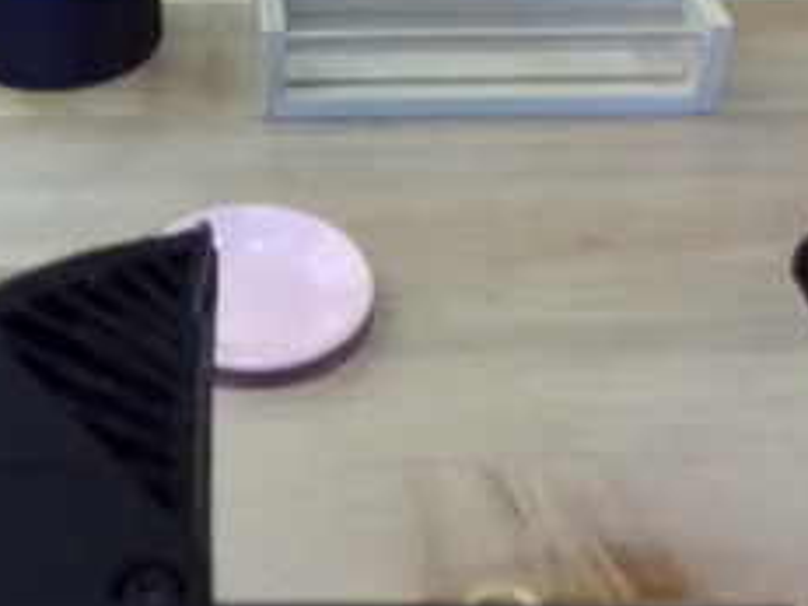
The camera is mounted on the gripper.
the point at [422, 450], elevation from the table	0 cm.
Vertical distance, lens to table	29 cm.
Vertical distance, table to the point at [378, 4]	3 cm.
